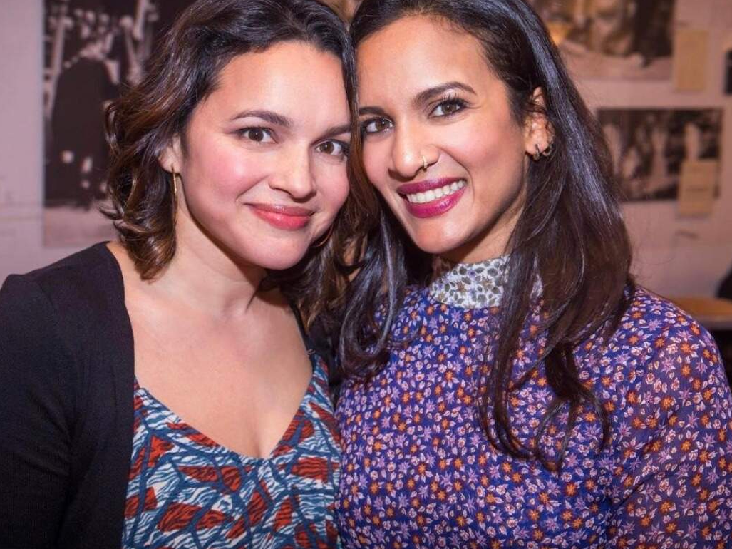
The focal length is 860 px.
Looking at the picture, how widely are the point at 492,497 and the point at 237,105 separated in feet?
2.70

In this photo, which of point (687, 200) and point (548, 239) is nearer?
point (548, 239)

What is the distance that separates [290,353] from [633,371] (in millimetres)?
737

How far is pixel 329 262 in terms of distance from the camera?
196 cm

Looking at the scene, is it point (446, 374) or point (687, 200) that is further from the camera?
point (687, 200)

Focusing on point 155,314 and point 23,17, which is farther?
point 23,17

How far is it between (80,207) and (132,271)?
5.64ft

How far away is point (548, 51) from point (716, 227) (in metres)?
3.73

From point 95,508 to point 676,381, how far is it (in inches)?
38.5

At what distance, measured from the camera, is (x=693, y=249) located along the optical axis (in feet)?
16.3

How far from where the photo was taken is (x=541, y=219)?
5.54ft

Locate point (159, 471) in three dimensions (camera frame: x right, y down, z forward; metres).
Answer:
(-0.36, 0.34, 1.49)

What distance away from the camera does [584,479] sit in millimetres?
1439

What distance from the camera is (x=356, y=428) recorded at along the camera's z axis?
1711 millimetres

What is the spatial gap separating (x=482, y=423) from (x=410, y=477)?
168 mm

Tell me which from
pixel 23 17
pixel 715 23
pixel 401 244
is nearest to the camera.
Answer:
pixel 401 244

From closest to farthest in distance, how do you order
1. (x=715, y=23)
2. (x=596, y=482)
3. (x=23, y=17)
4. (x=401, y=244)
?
(x=596, y=482)
(x=401, y=244)
(x=23, y=17)
(x=715, y=23)

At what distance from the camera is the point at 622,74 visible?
4.52 meters

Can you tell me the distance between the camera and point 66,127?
3.15 m

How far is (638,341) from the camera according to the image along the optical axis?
1439 mm

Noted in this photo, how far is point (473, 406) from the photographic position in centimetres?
159

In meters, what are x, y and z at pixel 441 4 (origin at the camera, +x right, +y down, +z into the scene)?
(0.14, -0.51, 1.64)

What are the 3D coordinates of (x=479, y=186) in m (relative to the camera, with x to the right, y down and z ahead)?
(0.21, -0.17, 1.62)
